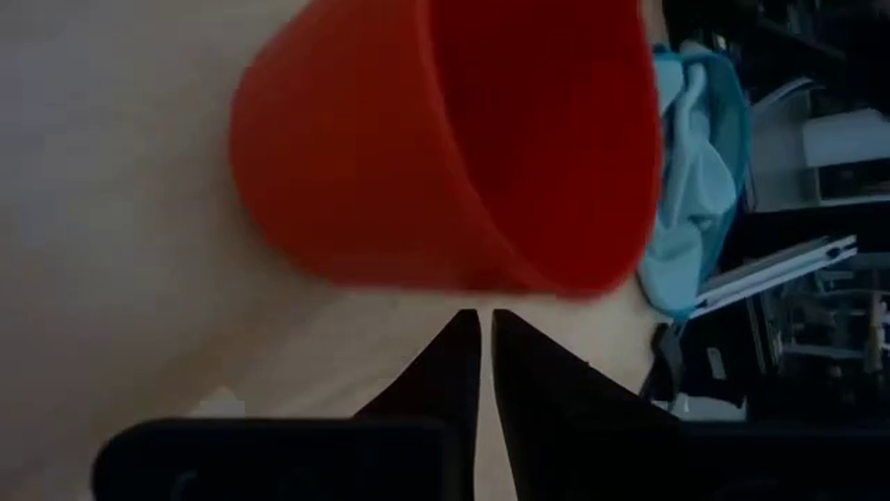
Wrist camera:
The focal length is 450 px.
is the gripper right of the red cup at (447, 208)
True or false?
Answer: true
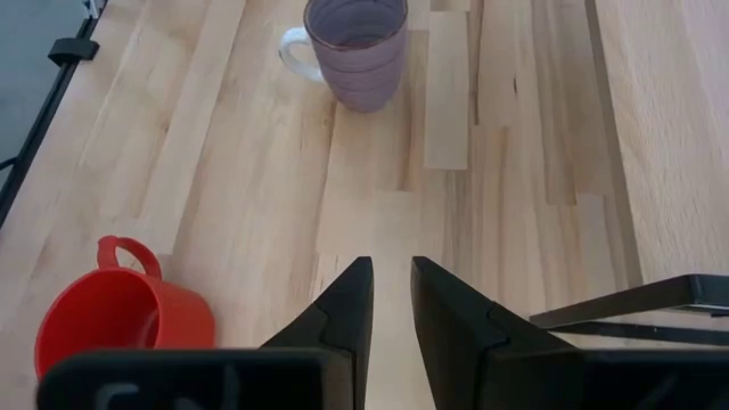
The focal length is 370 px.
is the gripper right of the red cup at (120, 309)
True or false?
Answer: true
